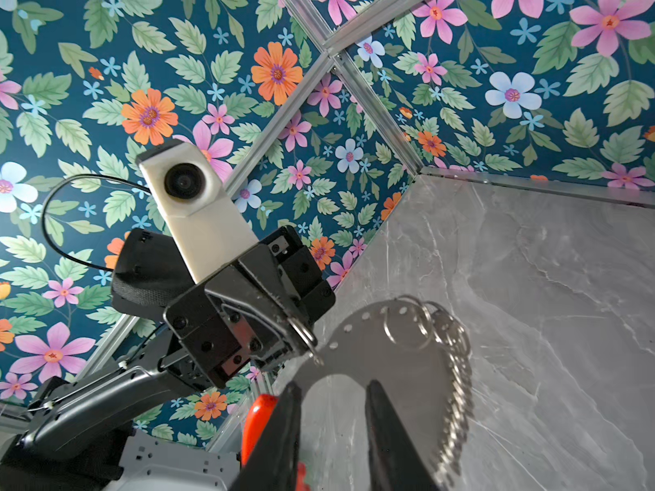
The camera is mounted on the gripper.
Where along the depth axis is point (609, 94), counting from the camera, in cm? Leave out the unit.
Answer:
35.0
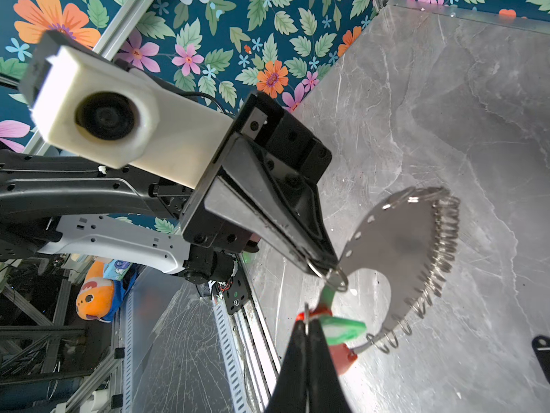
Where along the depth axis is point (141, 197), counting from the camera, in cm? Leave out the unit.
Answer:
26.7
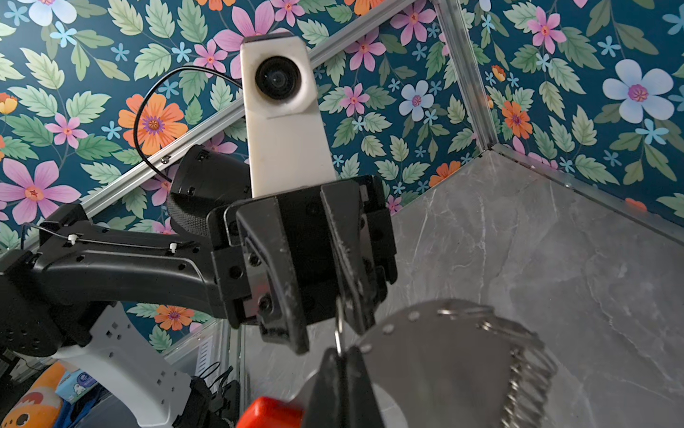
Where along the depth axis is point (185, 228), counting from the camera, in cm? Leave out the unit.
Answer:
26.2
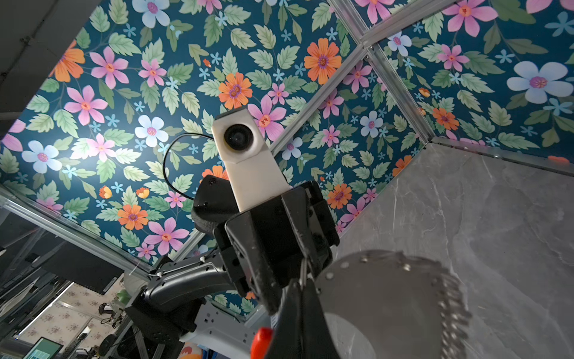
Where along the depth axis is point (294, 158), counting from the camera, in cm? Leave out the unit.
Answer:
71.1
